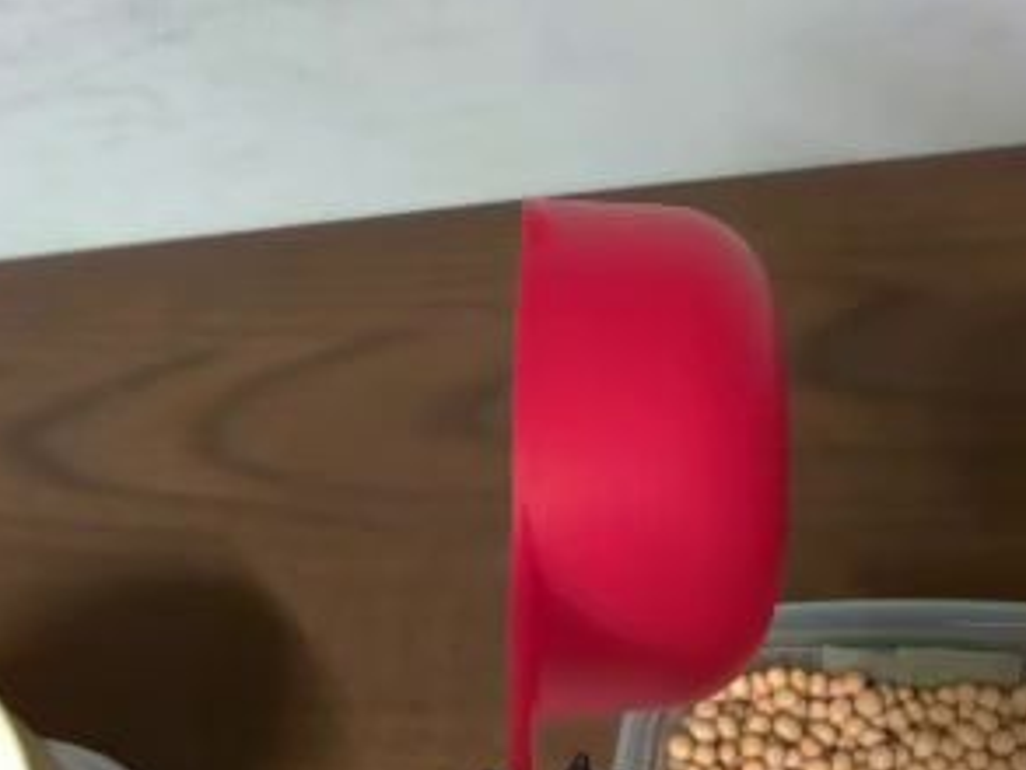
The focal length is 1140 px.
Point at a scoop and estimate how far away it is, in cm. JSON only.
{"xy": [649, 379], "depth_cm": 9.5}
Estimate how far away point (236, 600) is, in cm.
42.0
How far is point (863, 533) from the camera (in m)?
0.37
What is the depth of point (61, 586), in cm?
44.4
